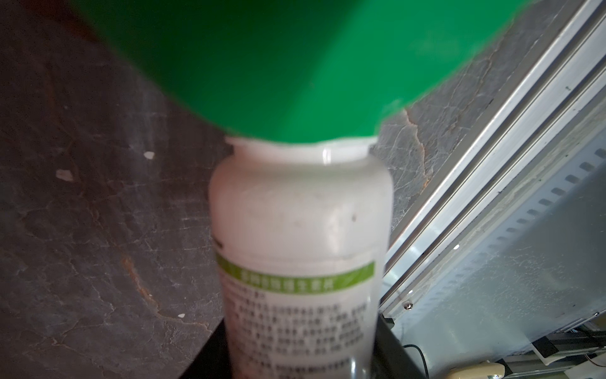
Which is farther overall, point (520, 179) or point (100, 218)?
point (520, 179)

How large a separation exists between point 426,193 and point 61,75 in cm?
20.9

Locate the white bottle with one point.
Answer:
(301, 213)

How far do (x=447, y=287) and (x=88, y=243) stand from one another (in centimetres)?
32.7

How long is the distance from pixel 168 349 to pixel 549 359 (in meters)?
0.711

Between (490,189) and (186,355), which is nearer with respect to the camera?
(490,189)

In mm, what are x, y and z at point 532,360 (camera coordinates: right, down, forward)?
(544, 377, 500)

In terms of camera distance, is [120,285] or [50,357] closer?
[120,285]

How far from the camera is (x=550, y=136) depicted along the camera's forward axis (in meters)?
0.146

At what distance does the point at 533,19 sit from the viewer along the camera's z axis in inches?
4.06

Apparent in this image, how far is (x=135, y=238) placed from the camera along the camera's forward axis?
0.453ft

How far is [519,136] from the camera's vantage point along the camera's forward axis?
141 millimetres

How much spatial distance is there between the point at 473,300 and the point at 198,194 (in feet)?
1.134

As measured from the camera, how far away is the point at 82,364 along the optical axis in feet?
0.705

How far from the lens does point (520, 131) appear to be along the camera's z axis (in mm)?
139

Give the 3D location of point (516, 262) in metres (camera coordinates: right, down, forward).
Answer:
(0.238, 0.076, 0.234)

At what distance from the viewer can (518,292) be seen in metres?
0.283

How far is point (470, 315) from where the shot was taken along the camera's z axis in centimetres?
30.3
